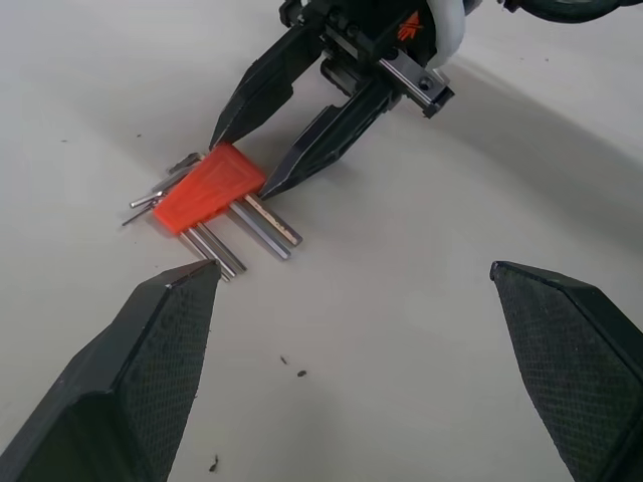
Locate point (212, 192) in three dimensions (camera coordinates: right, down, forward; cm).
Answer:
(-4.8, -2.2, 17.5)

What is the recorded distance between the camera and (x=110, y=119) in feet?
0.634

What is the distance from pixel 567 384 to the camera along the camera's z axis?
0.241ft

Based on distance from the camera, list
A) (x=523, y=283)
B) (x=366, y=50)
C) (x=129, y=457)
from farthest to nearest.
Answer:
(x=366, y=50) > (x=523, y=283) > (x=129, y=457)

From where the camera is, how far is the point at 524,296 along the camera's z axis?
8.6 cm

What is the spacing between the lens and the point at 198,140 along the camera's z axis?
0.195 m

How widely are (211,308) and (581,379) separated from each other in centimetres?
7.8

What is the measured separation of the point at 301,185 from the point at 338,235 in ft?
0.103

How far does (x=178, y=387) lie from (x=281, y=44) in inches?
6.16

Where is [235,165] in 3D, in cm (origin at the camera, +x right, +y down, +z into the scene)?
(-3.9, -3.5, 18.1)

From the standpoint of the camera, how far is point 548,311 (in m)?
0.078

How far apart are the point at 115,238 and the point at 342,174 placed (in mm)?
106

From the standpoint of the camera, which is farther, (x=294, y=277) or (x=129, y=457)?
(x=294, y=277)

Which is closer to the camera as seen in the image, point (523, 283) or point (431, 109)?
point (523, 283)

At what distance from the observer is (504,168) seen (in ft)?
0.713

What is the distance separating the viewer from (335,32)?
16.8 centimetres

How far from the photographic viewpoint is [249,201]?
18.0 cm

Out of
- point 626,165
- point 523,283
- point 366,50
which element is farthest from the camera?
point 626,165

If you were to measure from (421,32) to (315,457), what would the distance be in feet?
0.558

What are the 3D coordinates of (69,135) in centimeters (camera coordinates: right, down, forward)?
(-11.9, -5.0, 18.5)

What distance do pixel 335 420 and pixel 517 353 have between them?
2.62 inches

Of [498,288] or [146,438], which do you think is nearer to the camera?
[146,438]

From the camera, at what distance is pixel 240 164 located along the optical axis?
7.16 inches
